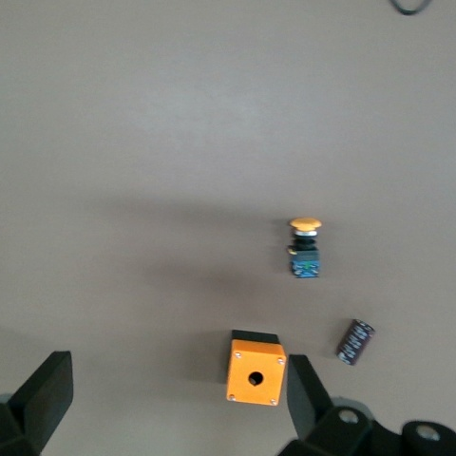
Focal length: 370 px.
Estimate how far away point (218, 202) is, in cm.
51.8
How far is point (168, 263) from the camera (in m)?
0.538
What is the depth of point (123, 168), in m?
0.512
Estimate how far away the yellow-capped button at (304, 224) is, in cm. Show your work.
Actual span ≈ 4.1 cm
Edge pixels: (290, 224), (321, 224)
Apparent span = 321 − 290 = 31 px
Depth = focal length × actual span ÷ apparent span = 370 × 4.1 ÷ 31 = 48.9 cm
